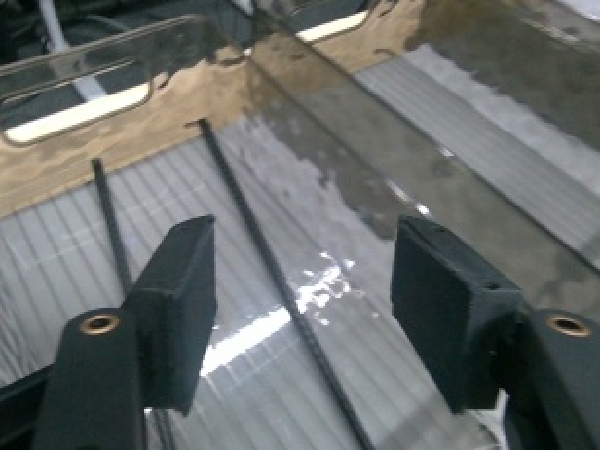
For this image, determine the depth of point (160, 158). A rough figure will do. 26 centimetres
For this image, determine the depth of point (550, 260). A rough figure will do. 17 centimetres
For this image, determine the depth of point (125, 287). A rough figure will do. 21 centimetres
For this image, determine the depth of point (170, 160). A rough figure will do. 26 centimetres
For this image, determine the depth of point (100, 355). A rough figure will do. 6 centimetres
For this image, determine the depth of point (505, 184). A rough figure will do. 29 centimetres
